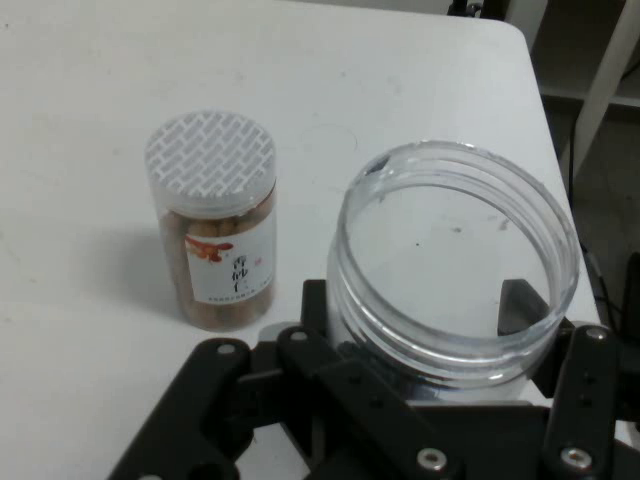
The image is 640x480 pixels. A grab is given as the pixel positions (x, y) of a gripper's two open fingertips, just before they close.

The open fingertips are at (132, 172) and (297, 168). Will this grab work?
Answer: Yes

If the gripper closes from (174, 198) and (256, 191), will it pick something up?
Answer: No

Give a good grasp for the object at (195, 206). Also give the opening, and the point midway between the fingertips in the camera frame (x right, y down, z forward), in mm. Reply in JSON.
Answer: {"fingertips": [[132, 202], [294, 187]], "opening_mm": 85, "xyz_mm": [-56, -24, 321]}

